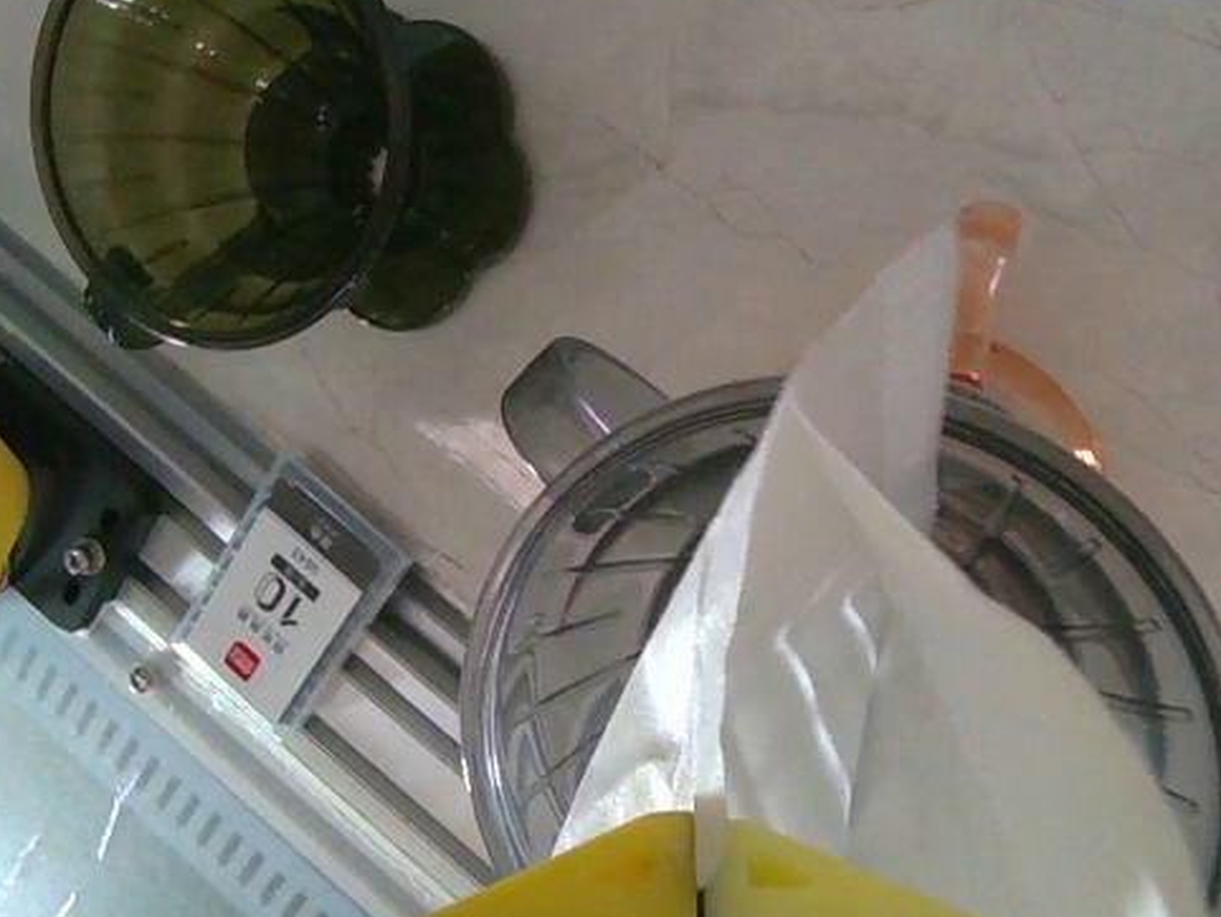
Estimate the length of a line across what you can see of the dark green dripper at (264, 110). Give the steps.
True size: about 12.4 cm
Edges: (31, 138), (504, 83)
Size in the image = sqrt((504 - 31)^2 + (138 - 83)^2) = 476 px
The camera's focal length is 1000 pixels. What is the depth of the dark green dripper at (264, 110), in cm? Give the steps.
Distance from the camera = focal length * true size / size in the image = 1000 * 12.4 / 476 = 26.1 cm
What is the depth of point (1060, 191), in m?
0.262
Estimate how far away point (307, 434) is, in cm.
33.5
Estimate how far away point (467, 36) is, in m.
0.296
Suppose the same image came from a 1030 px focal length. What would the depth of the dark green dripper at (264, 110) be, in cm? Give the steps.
Distance from the camera = focal length * true size / size in the image = 1030 * 12.4 / 476 = 26.8 cm
